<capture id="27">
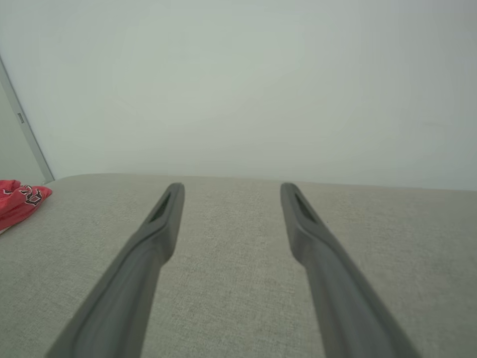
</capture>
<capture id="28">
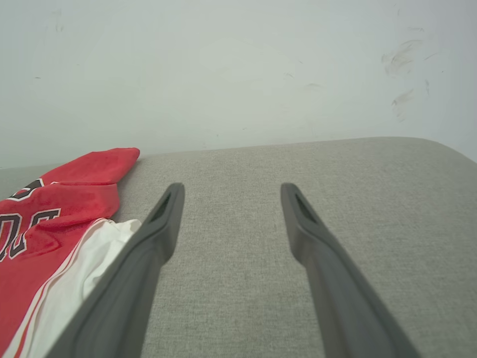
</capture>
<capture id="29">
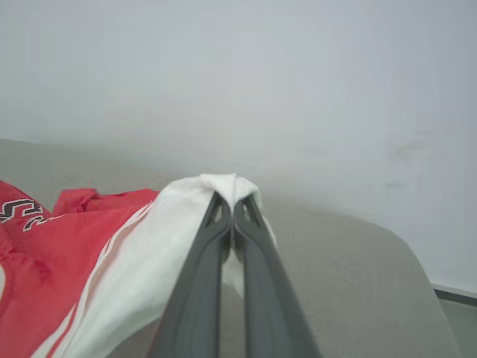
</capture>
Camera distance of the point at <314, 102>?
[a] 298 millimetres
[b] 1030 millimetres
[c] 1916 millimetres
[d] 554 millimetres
d
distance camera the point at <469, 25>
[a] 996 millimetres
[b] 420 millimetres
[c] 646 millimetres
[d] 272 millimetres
b
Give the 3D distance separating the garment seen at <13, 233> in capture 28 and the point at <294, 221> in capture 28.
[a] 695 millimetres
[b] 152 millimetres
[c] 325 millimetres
c
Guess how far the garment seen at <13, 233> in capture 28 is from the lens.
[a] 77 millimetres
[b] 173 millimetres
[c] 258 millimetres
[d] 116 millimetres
c
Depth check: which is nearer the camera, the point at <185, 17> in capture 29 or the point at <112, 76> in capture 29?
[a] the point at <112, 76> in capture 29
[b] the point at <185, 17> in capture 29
b
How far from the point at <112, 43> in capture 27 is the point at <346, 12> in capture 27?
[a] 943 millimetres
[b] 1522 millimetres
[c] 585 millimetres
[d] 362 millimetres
c
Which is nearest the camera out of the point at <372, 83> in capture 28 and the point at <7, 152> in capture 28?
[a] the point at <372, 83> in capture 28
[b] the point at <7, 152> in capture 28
a
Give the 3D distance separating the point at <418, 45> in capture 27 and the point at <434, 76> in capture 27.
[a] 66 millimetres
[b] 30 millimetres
a
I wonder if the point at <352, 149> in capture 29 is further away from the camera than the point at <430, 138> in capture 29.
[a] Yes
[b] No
a
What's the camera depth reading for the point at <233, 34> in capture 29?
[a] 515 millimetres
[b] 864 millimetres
a
